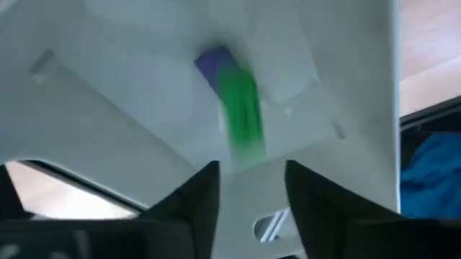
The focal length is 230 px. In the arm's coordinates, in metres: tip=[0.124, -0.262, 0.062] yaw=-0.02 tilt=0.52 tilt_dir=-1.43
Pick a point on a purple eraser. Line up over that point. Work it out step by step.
Purple eraser: pixel (217, 58)
Where the gripper would land: (239, 90)
Error right in the picture ≈ -0.013 m
Error up in the picture ≈ 0.019 m
Picture right, in the arm's axes = (cos(yaw), sin(yaw)) = (cos(-0.02), sin(-0.02)) = (1.000, -0.020)
Picture up, in the arm's axes = (-sin(yaw), cos(yaw)) = (0.020, 1.000)
Move = error right × picture right + error up × picture up = -0.013 × (1.000, -0.020) + 0.019 × (0.020, 1.000) = (-0.013, 0.019) m
Goal = tip + move = (0.124, -0.262) + (-0.013, 0.019) = (0.111, -0.243) m
Distance to move = √((-0.013)² + 0.019²) = 0.023 m
Already lined up (within 0.02 m)? 0.023 ≥ 0.02, so no
